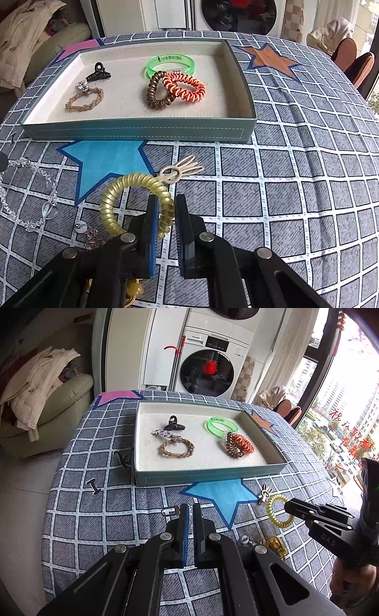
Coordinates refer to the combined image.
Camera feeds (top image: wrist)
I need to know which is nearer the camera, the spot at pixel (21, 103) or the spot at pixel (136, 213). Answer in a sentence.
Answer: The spot at pixel (21, 103) and the spot at pixel (136, 213) differ in depth, and the closer of them is the spot at pixel (136, 213).
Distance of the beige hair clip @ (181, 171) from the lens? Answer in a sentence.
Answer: In camera coordinates, the beige hair clip @ (181, 171) has a depth of 178 millimetres.
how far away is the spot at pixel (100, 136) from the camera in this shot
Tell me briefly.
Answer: The spot at pixel (100, 136) sits 198 millimetres from the camera.
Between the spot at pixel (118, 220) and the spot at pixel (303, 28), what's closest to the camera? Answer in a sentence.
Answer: Of the spot at pixel (303, 28) and the spot at pixel (118, 220), the one nearer the lens is the spot at pixel (118, 220).
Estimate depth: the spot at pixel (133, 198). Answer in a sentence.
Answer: From the look of it, the spot at pixel (133, 198) is 167 millimetres from the camera.
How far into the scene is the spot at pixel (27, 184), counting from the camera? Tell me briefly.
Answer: The depth of the spot at pixel (27, 184) is 167 millimetres.
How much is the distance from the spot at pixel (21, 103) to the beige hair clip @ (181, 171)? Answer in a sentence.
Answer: The real-world distance between the spot at pixel (21, 103) and the beige hair clip @ (181, 171) is approximately 370 millimetres.
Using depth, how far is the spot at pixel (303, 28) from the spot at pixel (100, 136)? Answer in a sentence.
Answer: The spot at pixel (303, 28) and the spot at pixel (100, 136) are 1505 millimetres apart.
